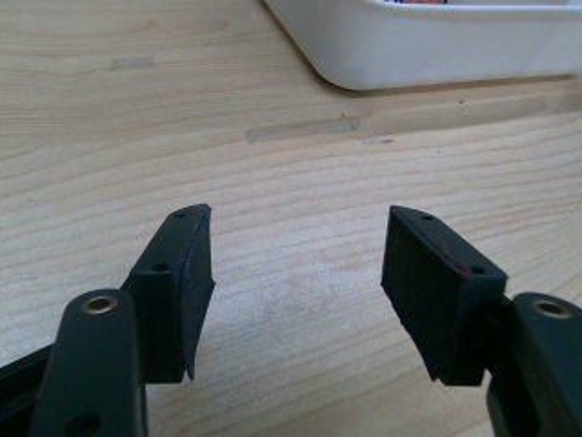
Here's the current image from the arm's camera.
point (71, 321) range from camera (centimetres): 6.0
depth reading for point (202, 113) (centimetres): 17.9
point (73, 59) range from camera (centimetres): 18.2
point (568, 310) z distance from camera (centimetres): 6.8
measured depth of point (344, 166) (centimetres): 18.0
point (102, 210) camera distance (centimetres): 13.5
